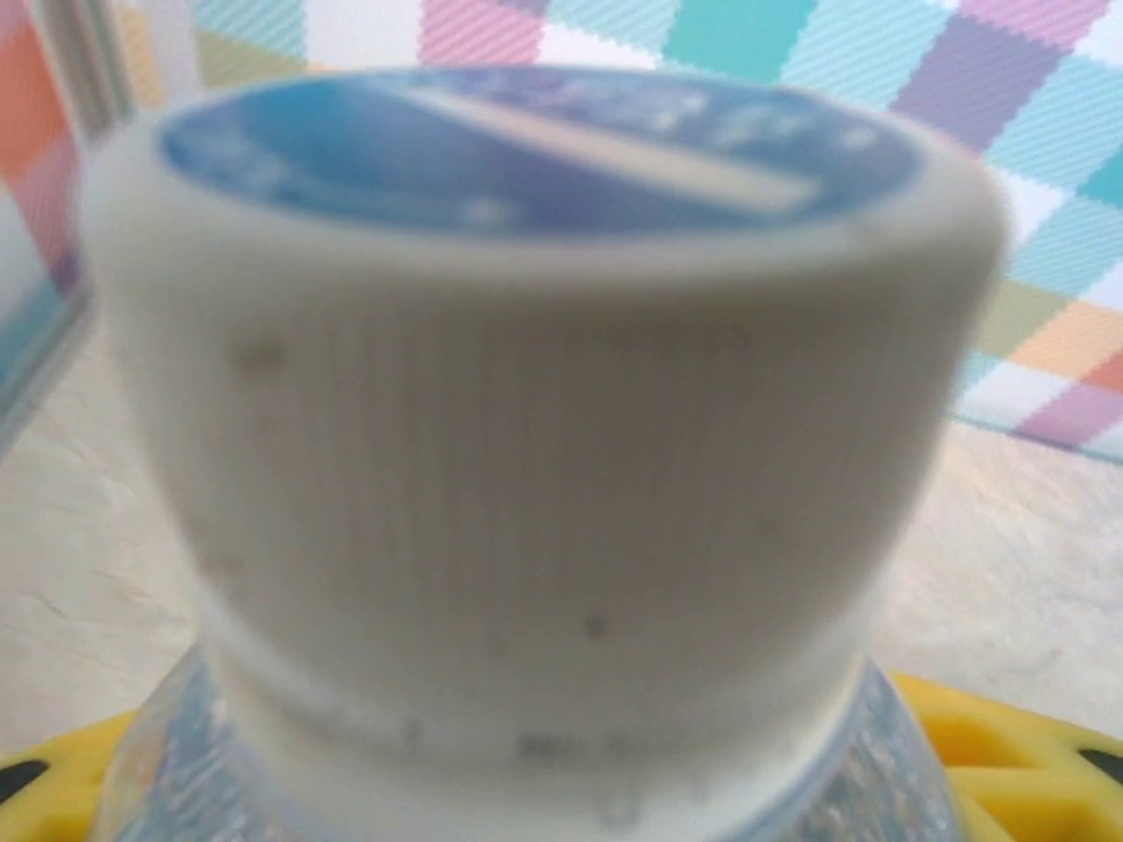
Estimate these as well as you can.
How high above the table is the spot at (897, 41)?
31.2 centimetres
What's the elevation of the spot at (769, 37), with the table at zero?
28.9 centimetres
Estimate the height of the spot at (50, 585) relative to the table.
0.0 centimetres
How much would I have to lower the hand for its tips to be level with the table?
39.2 centimetres
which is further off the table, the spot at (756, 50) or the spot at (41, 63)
the spot at (756, 50)
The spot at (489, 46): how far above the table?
22.2 centimetres
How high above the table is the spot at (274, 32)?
18.2 centimetres
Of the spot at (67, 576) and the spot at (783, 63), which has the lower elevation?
the spot at (67, 576)
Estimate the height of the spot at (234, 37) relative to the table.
16.9 centimetres
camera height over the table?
48.5 centimetres
